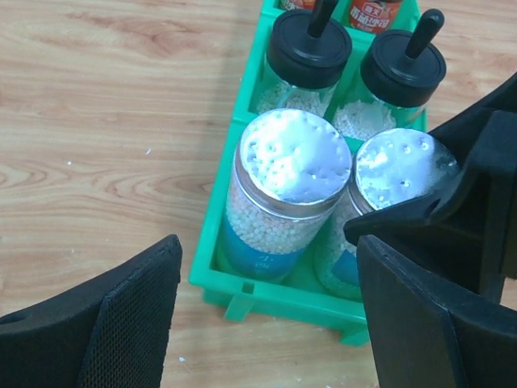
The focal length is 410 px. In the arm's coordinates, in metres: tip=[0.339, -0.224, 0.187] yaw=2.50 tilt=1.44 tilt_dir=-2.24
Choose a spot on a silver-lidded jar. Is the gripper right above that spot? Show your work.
Silver-lidded jar: pixel (290, 169)
Going straight down, the gripper lands at: (224, 341)
Error right in the image: about 0.012 m
Error up in the image: about 0.046 m
Image right, in the arm's axes = (cos(yaw), sin(yaw)) = (cos(2.50), sin(2.50)) = (-0.801, 0.598)
Image up, in the arm's axes = (-sin(yaw), cos(yaw)) = (-0.598, -0.801)
Move = error right * image right + error up * image up = 0.012 * (-0.801, 0.598) + 0.046 * (-0.598, -0.801) = (-0.037, -0.030) m
Target = tip + move = (0.339, -0.224) + (-0.037, -0.030) = (0.302, -0.254) m
Length of the move = sqrt((-0.037)^2 + (-0.030)^2) = 0.048 m
Lined up (within 0.02 m)? 0.048 >= 0.02, so no
